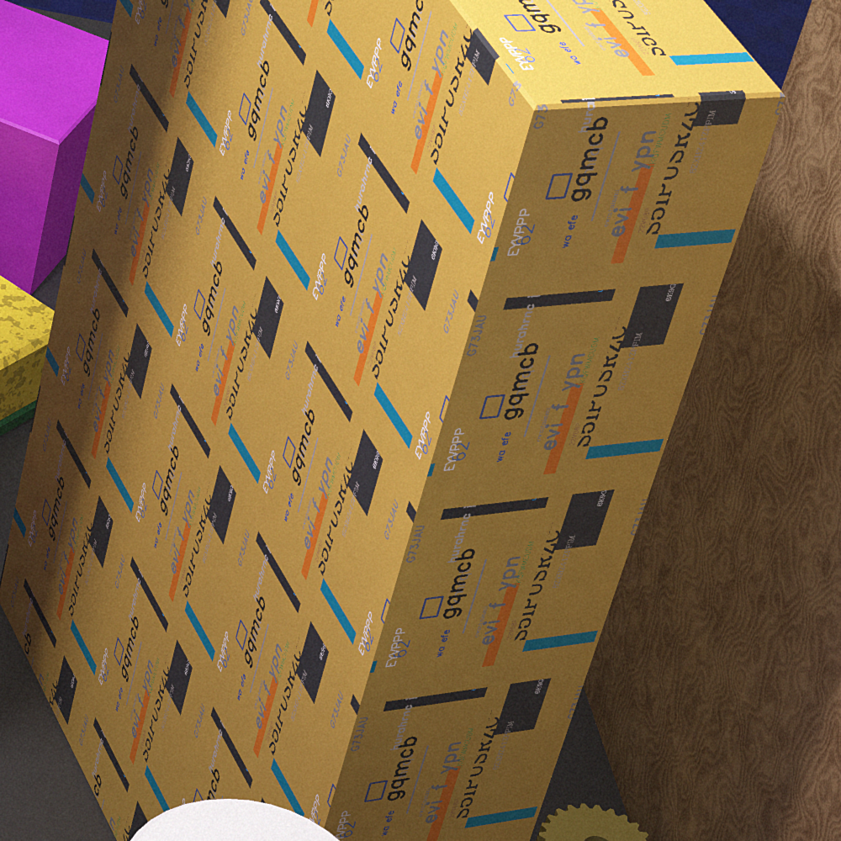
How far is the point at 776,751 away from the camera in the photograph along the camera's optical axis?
2.845 feet

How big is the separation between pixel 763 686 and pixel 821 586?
0.143 feet

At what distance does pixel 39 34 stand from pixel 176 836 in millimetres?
454

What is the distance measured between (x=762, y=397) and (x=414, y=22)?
0.688 ft

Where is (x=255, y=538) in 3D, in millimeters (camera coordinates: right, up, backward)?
(-40, -28, -813)

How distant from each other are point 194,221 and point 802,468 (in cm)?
16.7

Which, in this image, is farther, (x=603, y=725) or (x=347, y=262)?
(x=603, y=725)

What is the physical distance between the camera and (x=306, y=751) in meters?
0.798

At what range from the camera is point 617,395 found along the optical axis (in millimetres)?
739

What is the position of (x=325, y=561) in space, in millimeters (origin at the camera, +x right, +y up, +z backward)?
(-22, -32, -779)

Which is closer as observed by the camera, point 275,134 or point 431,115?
point 431,115

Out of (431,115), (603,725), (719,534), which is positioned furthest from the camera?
(603,725)

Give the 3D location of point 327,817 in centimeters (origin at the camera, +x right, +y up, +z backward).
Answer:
(-2.2, -9.3, -79.1)

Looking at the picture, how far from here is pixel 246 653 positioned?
0.823 m

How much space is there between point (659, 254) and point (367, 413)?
0.261 ft

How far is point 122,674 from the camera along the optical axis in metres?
0.897

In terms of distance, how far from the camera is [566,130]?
0.682 metres

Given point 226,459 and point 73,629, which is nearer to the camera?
point 226,459

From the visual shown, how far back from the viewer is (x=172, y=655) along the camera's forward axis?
86.5 cm

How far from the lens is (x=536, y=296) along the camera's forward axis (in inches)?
27.90

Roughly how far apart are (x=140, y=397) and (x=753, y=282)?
16.6 cm

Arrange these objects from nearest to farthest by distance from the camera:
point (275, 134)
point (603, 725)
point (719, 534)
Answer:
1. point (275, 134)
2. point (719, 534)
3. point (603, 725)

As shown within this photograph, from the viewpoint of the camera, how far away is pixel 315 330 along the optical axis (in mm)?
773
